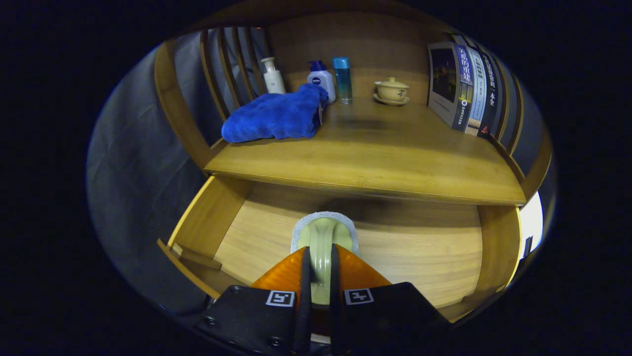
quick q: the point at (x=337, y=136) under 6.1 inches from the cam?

No.

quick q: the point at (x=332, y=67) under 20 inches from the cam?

Yes.

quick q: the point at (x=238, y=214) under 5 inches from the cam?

No.

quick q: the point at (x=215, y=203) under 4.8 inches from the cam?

No.

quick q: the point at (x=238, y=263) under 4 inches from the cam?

No.

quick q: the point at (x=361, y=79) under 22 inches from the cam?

Yes.

